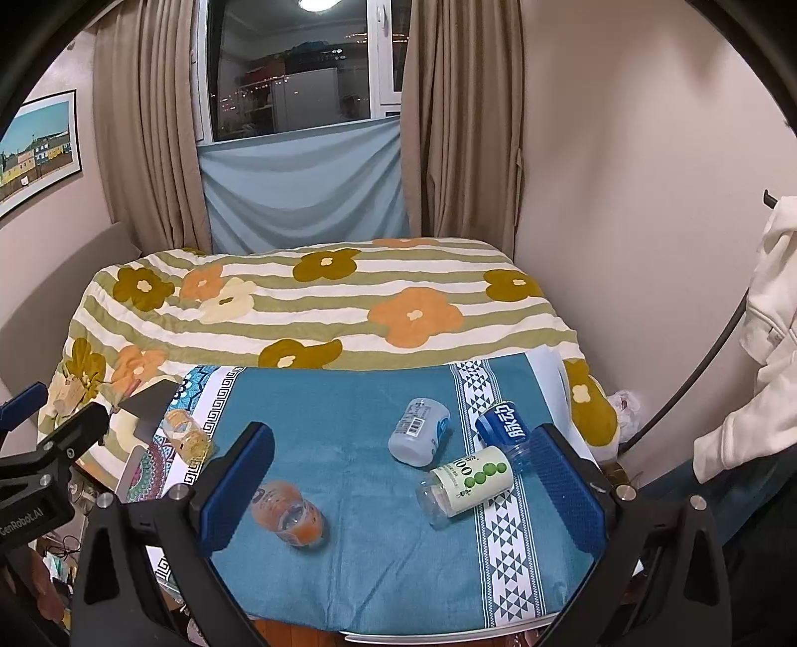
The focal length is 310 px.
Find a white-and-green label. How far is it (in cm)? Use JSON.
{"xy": [474, 479], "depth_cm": 30.3}
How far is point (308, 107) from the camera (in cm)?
114.2
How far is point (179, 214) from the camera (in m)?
1.204
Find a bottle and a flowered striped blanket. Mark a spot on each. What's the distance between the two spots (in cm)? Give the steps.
Bottle: at (413, 443), depth ≈ 34.8 cm
Flowered striped blanket: at (397, 302), depth ≈ 98.5 cm
Offset in the image plane ≈ 24.6 cm
Depth offset = 98.5 - 34.8 = 63.7 cm
Straight-line distance = sqrt(offset in the image plane^2 + depth offset^2) = sqrt(24.6^2 + 63.7^2) = 68.3 cm
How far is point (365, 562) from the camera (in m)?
0.281
